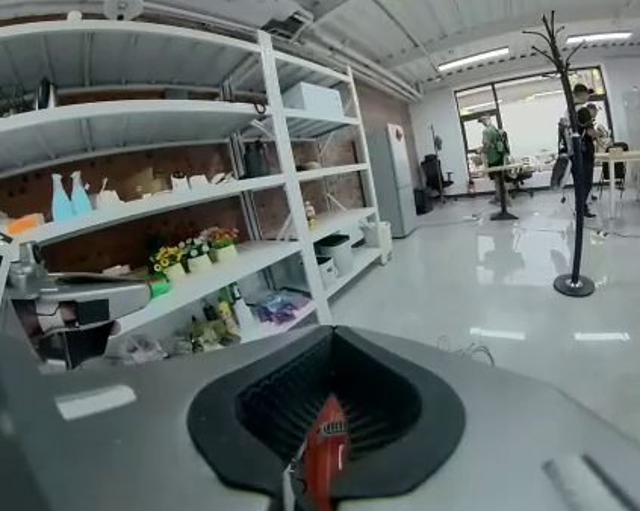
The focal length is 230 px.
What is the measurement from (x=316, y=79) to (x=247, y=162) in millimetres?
1096

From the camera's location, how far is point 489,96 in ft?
10.304

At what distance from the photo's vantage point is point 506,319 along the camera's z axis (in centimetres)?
102.7

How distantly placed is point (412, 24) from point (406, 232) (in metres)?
2.815

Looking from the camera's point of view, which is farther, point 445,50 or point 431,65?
point 431,65

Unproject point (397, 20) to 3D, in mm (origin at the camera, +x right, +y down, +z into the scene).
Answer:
(901, -2803, 1769)

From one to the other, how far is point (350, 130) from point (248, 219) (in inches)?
78.28

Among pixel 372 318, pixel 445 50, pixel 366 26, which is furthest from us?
pixel 445 50

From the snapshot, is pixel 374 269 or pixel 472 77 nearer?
pixel 374 269

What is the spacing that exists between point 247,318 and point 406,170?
257.7 centimetres

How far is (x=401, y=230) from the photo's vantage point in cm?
275.8

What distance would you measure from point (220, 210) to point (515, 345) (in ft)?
6.407

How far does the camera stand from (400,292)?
1646mm

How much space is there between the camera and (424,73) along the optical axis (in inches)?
128.51

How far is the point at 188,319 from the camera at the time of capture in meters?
1.425

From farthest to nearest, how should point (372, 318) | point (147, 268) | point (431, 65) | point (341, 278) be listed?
point (431, 65)
point (341, 278)
point (372, 318)
point (147, 268)

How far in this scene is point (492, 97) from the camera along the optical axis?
3123mm

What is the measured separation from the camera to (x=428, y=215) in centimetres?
363.2

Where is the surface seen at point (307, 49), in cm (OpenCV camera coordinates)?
(-16.6, -213.9, 180.0)

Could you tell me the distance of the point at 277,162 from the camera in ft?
6.218

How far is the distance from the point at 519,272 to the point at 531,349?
2.700 ft

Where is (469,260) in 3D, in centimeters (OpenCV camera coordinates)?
(131.7, 8.1, 178.5)

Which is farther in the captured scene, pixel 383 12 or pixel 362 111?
pixel 362 111
